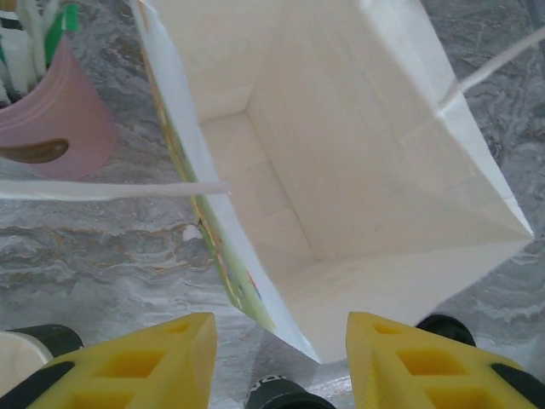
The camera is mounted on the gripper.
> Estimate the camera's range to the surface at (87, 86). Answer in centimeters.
28.4 cm
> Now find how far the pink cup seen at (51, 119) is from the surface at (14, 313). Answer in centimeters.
20.6 cm
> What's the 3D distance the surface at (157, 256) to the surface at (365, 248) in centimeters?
21.8 cm
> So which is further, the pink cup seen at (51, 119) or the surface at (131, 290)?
The surface at (131, 290)
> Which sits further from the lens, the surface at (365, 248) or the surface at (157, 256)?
The surface at (157, 256)
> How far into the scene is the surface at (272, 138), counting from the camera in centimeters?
37.8 cm
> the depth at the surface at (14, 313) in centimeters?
32.3 cm
